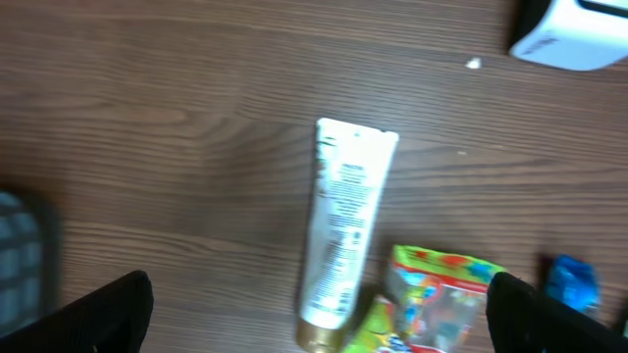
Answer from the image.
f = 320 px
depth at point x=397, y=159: 32.0 cm
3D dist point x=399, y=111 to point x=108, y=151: 29.4 cm
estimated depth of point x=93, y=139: 31.5 cm
